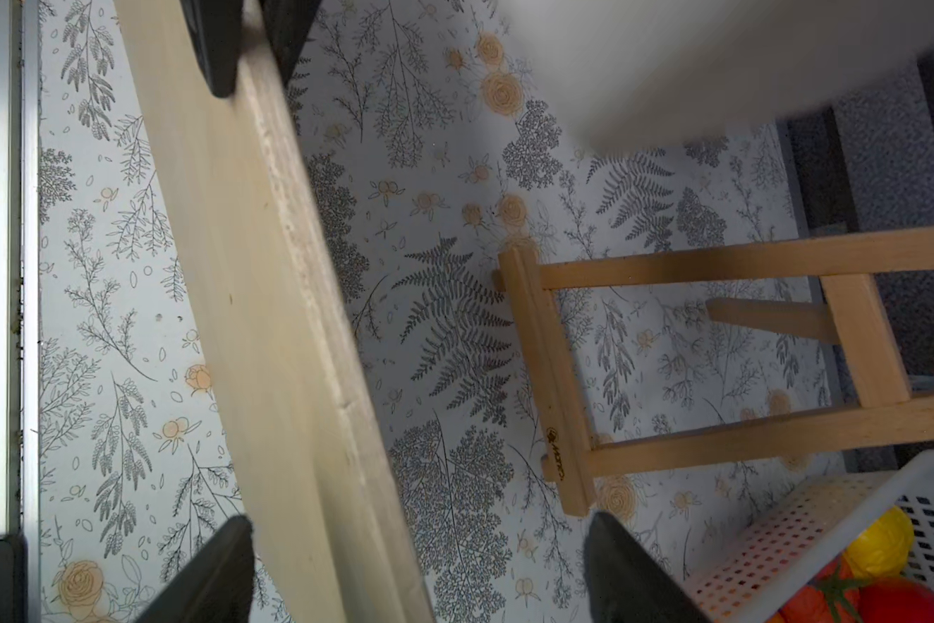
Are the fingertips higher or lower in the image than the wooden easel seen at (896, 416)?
lower
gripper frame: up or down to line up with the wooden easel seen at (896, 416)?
down
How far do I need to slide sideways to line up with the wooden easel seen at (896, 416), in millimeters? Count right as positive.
+238
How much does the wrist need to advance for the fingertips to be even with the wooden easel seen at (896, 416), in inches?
4.7
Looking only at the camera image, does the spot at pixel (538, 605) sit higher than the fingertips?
no
